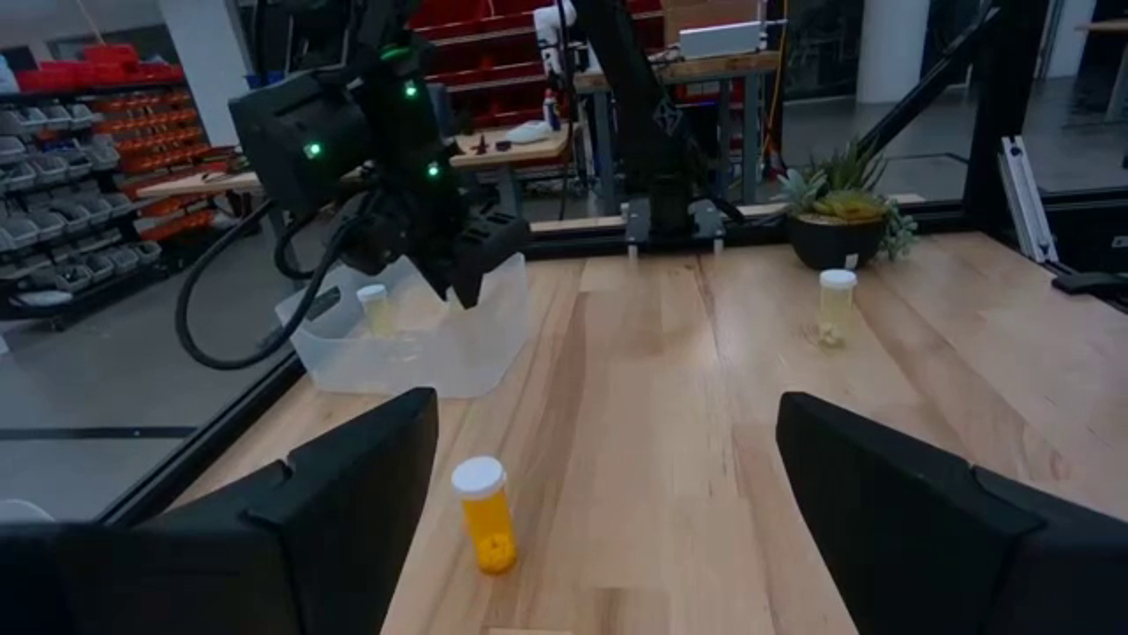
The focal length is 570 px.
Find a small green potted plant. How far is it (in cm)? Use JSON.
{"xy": [848, 223], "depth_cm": 58.5}
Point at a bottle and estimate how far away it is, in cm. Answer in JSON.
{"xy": [480, 473], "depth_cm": 28.8}
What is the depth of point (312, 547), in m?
0.063
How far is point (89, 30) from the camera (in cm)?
393.6
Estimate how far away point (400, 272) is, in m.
0.597
